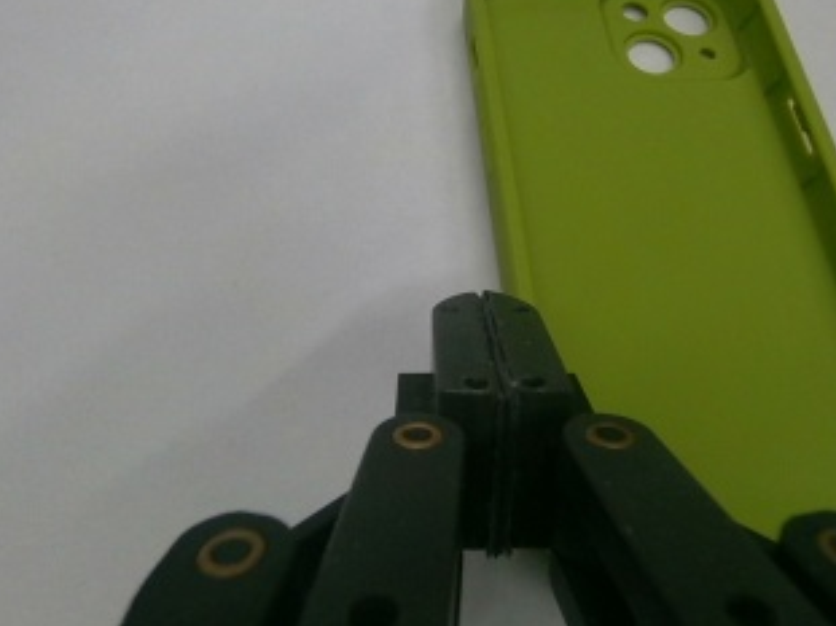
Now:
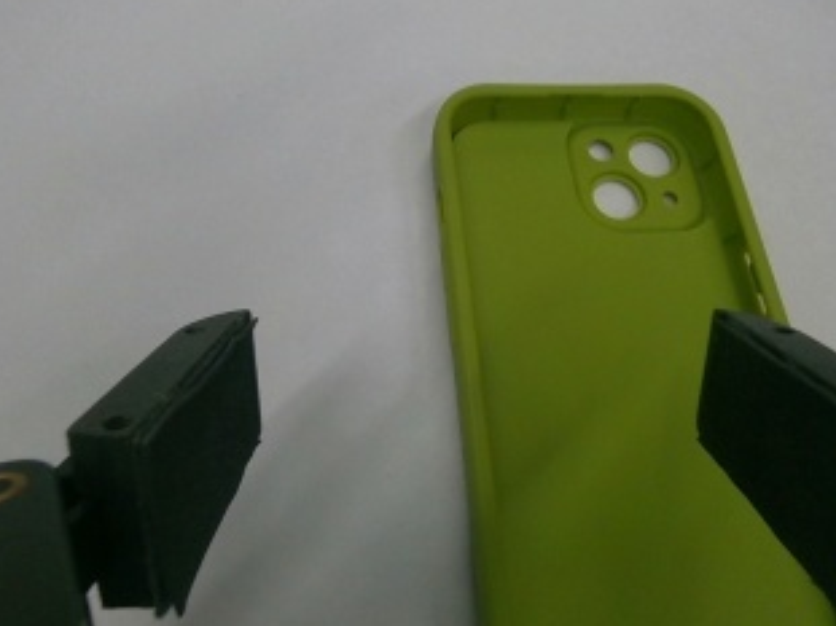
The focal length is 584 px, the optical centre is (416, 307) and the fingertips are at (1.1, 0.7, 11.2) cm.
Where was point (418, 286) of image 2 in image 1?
[452, 132]
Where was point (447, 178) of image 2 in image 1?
[481, 27]
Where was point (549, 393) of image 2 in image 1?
[588, 226]
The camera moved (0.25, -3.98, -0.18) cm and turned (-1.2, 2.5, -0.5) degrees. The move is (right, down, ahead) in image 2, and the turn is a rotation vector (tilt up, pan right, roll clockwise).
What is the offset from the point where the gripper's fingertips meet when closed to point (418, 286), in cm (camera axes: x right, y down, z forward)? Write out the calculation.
In image 1: (452, 132)
Lens distortion: small
Without the rotation = (452, 132) rotated by (1.2, -2.5, 0.5) degrees = (428, 119)
Disparity in y = 119 - 286 = -167 px
Pixels from centre = 119 - 307 = -188 px
Depth = (focal length × move down - pixels from centre × move ahead) / disparity = (584 × (-3.98) - (-188) × (-0.18)) / (-167) = (-2324.32 - 33.84) / (-167) = -2358.16 / (-167) = 14.1 cm
Right of the camera = (x - centre x) × depth / focal length = (418 - 416) × 14.1 / 584 = 0.0 cm
Down from the camera = (y - centre y) × depth / focal length = (286 - 307) × 14.1 / 584 = -0.5 cm
Offset = (right, down, depth) - fingertips = (0.0, -0.5, 14.1) - (1.1, 0.7, 11.2) = (-1.1, -1.2, 2.9) cm
Would the fingertips close on that exact spot? no
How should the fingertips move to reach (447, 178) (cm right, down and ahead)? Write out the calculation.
In image 1: (481, 27)
Lens distortion: small
Without the rotation = (481, 27) rotated by (1.2, -2.5, 0.5) degrees = (458, 13)
Disparity in y = 13 - 178 = -165 px
Pixels from centre = 13 - 307 = -294 px
Depth = (focal length × move down - pixels from centre × move ahead) / disparity = (584 × (-3.98) - (-294) × (-0.18)) / (-165) = (-2324.32 - 52.92) / (-165) = -2377.24 / (-165) = 14.4 cm
Right of the camera = (x - centre x) × depth / focal length = (447 - 416) × 14.4 / 584 = 0.8 cm
Down from the camera = (y - centre y) × depth / focal length = (178 - 307) × 14.4 / 584 = -3.2 cm
Offset = (right, down, depth) - fingertips = (0.8, -3.2, 14.4) - (1.1, 0.7, 11.2) = (-0.3, -3.9, 3.2) cm
Would the fingertips close on that exact spot? no
